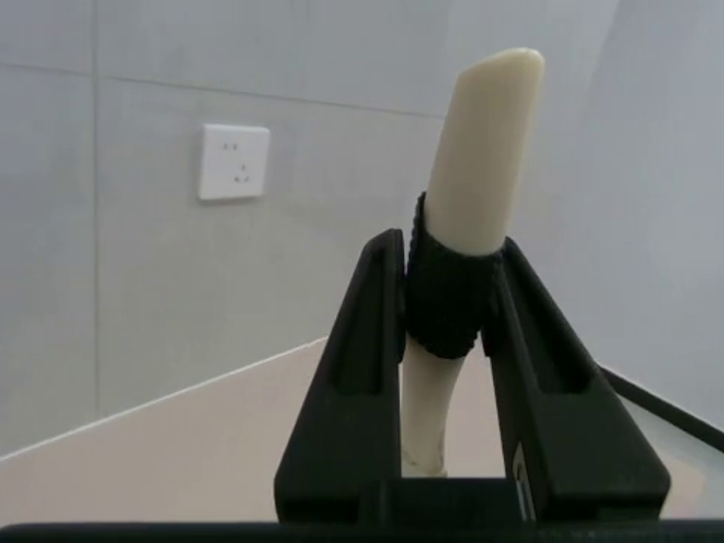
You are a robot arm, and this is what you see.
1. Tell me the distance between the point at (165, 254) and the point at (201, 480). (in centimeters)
About 23.6 centimeters.
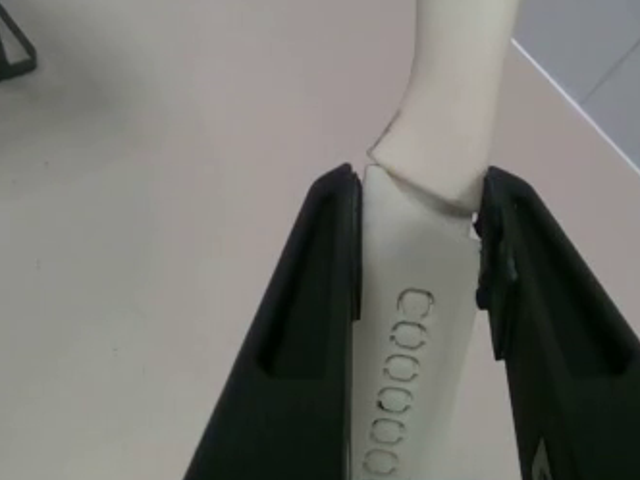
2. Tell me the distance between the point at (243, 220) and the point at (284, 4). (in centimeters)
About 20.7 centimeters.
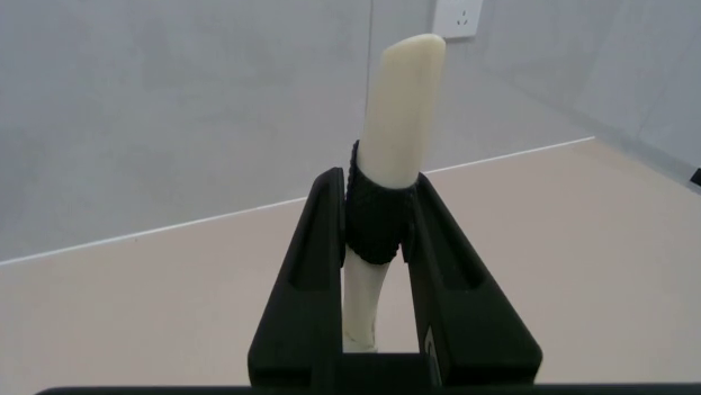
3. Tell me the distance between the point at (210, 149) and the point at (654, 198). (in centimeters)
About 75.3 centimeters.
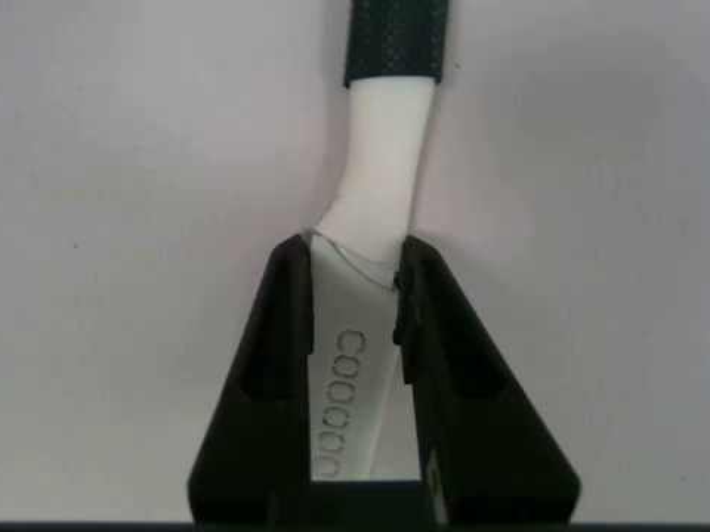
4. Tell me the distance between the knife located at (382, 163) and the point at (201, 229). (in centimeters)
About 5.0 centimeters.
